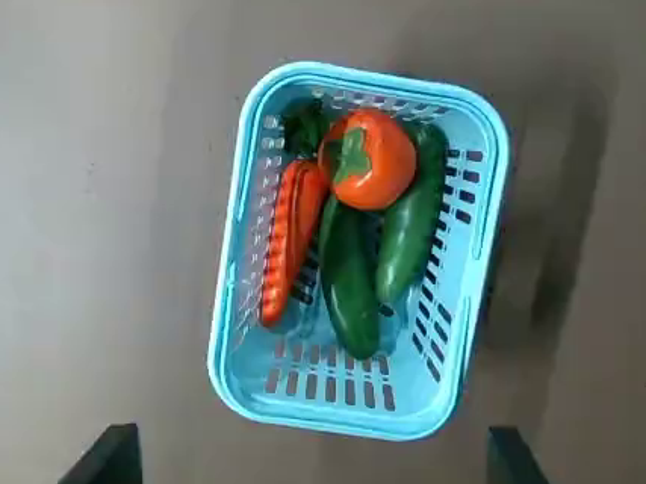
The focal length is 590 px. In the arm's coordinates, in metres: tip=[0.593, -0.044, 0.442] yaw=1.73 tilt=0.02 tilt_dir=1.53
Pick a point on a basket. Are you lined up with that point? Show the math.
Basket: at (285, 374)
Where the gripper would land: (332, 233)
Offset right in the image ≈ -0.042 m
Offset up in the image ≈ -0.119 m
Image right, in the arm's axes = (cos(yaw), sin(yaw)) = (cos(1.73), sin(1.73)) = (-0.159, 0.987)
Image up, in the arm's axes = (-sin(yaw), cos(yaw)) = (-0.987, -0.159)
Move = offset right × image right + offset up × image up = -0.042 × (-0.159, 0.987) + (-0.119) × (-0.987, -0.159) = (0.124, -0.023) m
Target = tip + move = (0.593, -0.044) + (0.124, -0.023) = (0.717, -0.067) m
Distance to move = √(0.124² + (-0.023)²) = 0.126 m
Lined up (within 0.02 m)? 0.126 ≥ 0.02, so no
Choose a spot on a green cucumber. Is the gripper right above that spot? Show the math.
Green cucumber: at (406, 230)
Where the gripper would land: (332, 233)
Offset right in the image ≈ 0.069 m
Offset up in the image ≈ 0.002 m
Image right, in the arm's axes = (cos(yaw), sin(yaw)) = (cos(1.73), sin(1.73)) = (-0.159, 0.987)
Image up, in the arm's axes = (-sin(yaw), cos(yaw)) = (-0.987, -0.159)
Move = offset right × image right + offset up × image up = 0.069 × (-0.159, 0.987) + 0.002 × (-0.987, -0.159) = (-0.013, 0.068) m
Target = tip + move = (0.593, -0.044) + (-0.013, 0.068) = (0.580, 0.024) m
Distance to move = √((-0.013)² + 0.068²) = 0.069 m
Lined up (within 0.02 m)? 0.069 ≥ 0.02, so no
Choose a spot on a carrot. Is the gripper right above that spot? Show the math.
Carrot: at (303, 194)
Where the gripper would land: (332, 233)
Offset right in the image ≈ -0.027 m
Offset up in the image ≈ 0.037 m
Image right, in the arm's axes = (cos(yaw), sin(yaw)) = (cos(1.73), sin(1.73)) = (-0.159, 0.987)
Image up, in the arm's axes = (-sin(yaw), cos(yaw)) = (-0.987, -0.159)
Move = offset right × image right + offset up × image up = -0.027 × (-0.159, 0.987) + 0.037 × (-0.987, -0.159) = (-0.032, -0.033) m
Target = tip + move = (0.593, -0.044) + (-0.032, -0.033) = (0.561, -0.077) m
Distance to move = √((-0.032)² + (-0.033)²) = 0.046 m
Lined up (within 0.02 m)? 0.046 ≥ 0.02, so no
